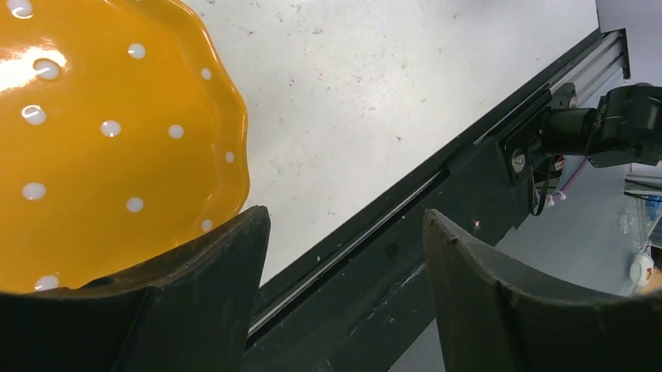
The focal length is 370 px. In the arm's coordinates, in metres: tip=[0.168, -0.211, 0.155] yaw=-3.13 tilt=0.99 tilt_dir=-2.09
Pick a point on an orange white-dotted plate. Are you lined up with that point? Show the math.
Orange white-dotted plate: at (123, 113)
Where the gripper would land, going straight down: (230, 182)
Error right in the image ≈ -0.069 m
Error up in the image ≈ 0.043 m
Image right, in the arm's axes = (cos(yaw), sin(yaw)) = (cos(-3.13), sin(-3.13)) = (-1.000, -0.012)
Image up, in the arm's axes = (-sin(yaw), cos(yaw)) = (0.012, -1.000)
Move = error right × image right + error up × image up = -0.069 × (-1.000, -0.012) + 0.043 × (0.012, -1.000) = (0.070, -0.042) m
New position = tip + move = (0.168, -0.211) + (0.070, -0.042) = (0.238, -0.253) m
Length of the move = √(0.070² + (-0.042)²) = 0.082 m
Lined up (within 0.02 m)? 0.082 ≥ 0.02, so no
